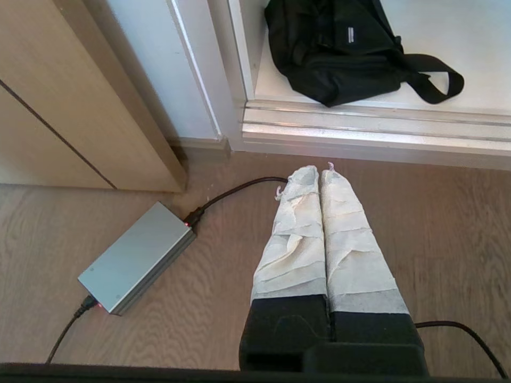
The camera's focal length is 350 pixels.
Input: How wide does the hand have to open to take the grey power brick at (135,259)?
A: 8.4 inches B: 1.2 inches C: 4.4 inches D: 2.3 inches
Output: C: 4.4 inches
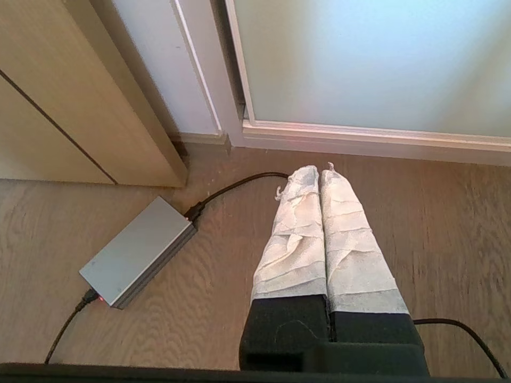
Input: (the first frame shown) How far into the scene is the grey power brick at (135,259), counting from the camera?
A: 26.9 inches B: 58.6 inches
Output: A: 26.9 inches
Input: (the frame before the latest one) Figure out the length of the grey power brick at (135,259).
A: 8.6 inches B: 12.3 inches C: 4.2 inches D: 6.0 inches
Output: A: 8.6 inches
